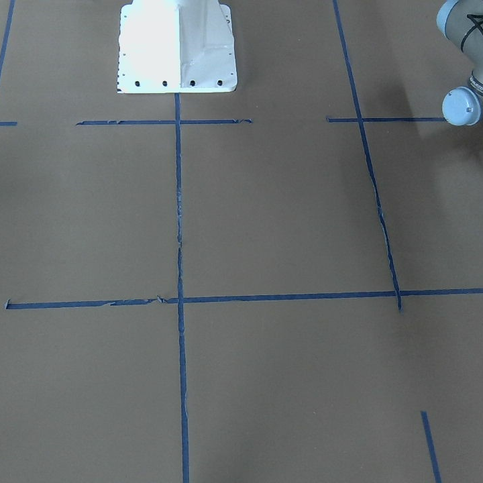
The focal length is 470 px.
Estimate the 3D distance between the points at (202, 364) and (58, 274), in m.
0.307
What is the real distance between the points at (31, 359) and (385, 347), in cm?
60.9
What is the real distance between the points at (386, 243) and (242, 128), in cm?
38.1
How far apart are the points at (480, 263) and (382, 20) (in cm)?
65.2
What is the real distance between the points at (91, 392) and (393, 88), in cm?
90.9
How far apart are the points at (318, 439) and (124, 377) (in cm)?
33.3
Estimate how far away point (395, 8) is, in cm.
117.7
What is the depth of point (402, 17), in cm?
116.3
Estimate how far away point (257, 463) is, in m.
0.728
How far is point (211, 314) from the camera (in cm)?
82.6
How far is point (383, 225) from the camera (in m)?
0.917
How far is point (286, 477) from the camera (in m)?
0.724
